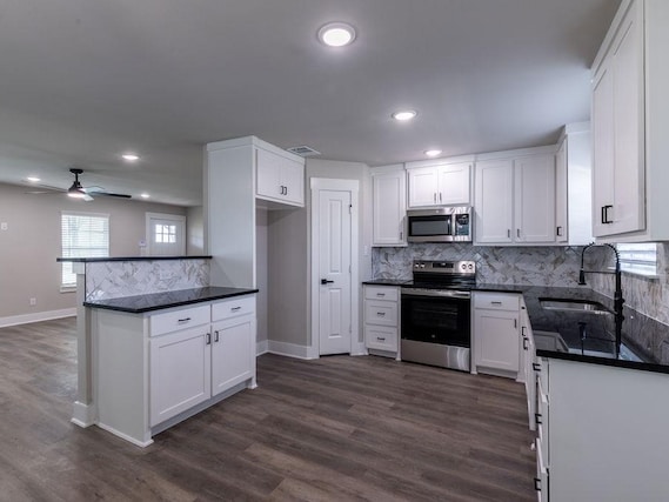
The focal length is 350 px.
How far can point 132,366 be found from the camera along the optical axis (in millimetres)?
2327

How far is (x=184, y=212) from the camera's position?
9.23m

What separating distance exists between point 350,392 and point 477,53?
2.79 meters

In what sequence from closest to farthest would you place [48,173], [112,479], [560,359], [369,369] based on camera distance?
1. [560,359]
2. [112,479]
3. [369,369]
4. [48,173]

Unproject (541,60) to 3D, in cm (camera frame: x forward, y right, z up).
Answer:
(209, 121, 112)

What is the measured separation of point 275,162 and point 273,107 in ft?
3.34

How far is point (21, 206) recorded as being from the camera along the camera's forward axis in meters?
5.87

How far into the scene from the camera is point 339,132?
326 cm

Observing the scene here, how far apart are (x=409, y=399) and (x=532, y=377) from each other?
1136 millimetres

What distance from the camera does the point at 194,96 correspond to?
8.22ft

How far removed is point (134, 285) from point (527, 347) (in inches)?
128

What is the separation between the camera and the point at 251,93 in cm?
246

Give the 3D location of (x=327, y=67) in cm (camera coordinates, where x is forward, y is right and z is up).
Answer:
(212, -5, 112)

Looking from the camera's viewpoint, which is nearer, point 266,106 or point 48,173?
point 266,106

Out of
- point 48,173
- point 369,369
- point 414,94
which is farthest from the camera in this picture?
point 48,173

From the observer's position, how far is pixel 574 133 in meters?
3.12

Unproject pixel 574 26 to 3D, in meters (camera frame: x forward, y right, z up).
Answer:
(1.77, 1.19, 1.11)

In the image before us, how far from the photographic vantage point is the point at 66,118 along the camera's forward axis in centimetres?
288

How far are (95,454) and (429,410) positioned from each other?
2.42 metres

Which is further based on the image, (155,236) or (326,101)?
(155,236)

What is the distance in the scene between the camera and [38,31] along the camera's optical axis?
173cm

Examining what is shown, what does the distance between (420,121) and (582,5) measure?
1.45 meters

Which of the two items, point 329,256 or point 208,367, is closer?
point 208,367
